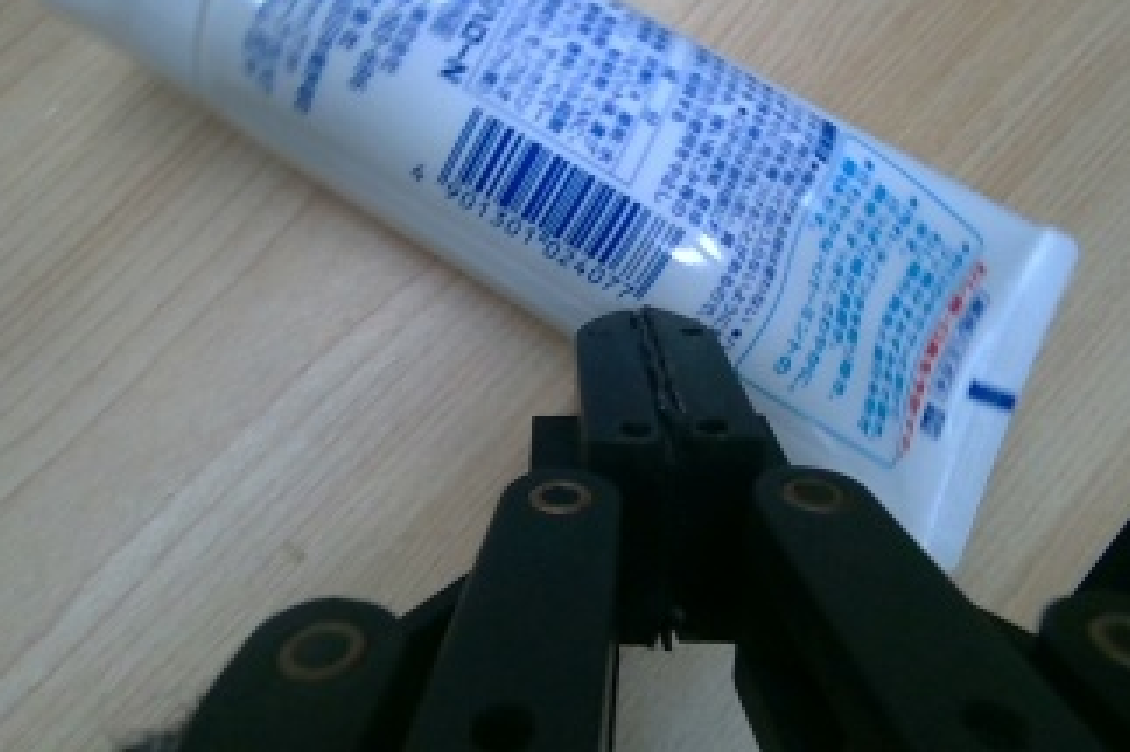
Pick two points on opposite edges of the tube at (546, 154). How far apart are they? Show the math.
Physical size: about 4.4 cm
Edge pixels: (473, 273), (635, 11)
Apparent size = sqrt((635 - 473)^2 + (273 - 11)^2) = 308 px
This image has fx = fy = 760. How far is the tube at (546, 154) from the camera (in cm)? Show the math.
Distance from the camera = focal length * physical size / apparent size = 760 * 4.4 / 308 = 10.9 cm
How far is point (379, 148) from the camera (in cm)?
10.4
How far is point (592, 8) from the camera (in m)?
0.105
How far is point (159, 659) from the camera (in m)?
0.113
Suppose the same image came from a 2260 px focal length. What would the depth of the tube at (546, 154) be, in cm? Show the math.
Distance from the camera = focal length * physical size / apparent size = 2260 * 4.4 / 308 = 32.3 cm
